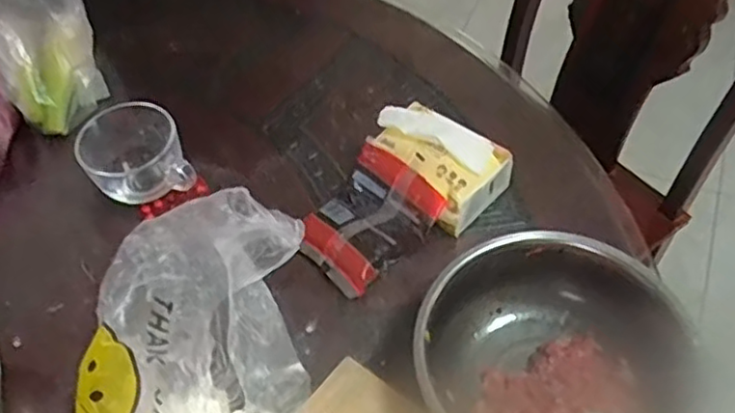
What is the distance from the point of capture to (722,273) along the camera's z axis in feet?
5.221

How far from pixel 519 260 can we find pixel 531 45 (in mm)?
687

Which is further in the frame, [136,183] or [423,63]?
[423,63]

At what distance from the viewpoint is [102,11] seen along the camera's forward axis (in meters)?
0.921

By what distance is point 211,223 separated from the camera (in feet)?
1.915

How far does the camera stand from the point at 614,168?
3.798ft

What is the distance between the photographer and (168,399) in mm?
503

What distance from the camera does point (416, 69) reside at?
2.859ft

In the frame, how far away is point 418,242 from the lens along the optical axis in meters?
0.697

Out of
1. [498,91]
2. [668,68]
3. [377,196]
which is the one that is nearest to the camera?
[377,196]

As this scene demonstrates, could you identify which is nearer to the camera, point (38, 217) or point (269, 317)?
point (269, 317)

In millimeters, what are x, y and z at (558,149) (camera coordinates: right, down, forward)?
(215, -65, 741)

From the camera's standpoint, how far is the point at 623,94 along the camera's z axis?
1.106 m

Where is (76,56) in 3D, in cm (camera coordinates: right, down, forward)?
(-36.4, -18.8, 82.3)

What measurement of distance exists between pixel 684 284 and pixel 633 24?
852 mm

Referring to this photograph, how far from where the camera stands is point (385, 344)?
635mm

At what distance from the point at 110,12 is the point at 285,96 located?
288 millimetres

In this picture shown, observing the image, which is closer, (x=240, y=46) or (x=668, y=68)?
(x=240, y=46)

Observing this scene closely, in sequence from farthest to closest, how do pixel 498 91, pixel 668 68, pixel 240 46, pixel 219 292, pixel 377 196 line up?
pixel 668 68 > pixel 240 46 > pixel 498 91 > pixel 377 196 > pixel 219 292

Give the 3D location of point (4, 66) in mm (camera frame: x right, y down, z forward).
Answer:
(-433, -167, 783)

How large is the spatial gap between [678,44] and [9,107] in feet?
3.030

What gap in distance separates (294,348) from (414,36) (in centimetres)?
48.8

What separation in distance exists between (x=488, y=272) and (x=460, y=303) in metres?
0.040
